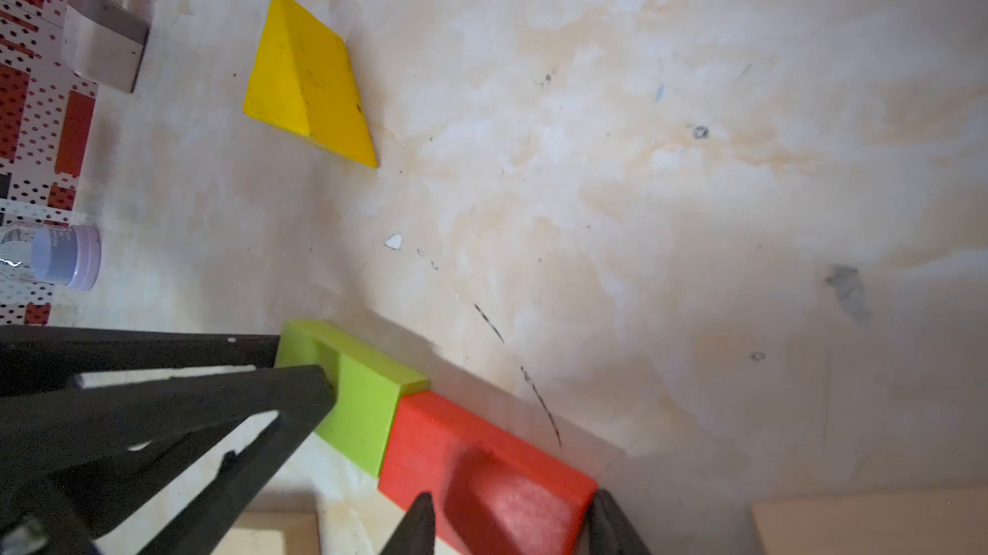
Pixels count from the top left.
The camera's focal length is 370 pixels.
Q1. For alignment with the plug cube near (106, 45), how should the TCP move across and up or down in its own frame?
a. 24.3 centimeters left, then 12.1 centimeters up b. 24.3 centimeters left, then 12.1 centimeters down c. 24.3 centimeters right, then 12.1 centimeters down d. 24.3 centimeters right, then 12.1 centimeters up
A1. a

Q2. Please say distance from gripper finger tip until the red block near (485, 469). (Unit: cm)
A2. 1.2 centimeters

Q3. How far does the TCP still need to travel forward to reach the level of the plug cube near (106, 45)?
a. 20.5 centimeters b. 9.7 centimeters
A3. a

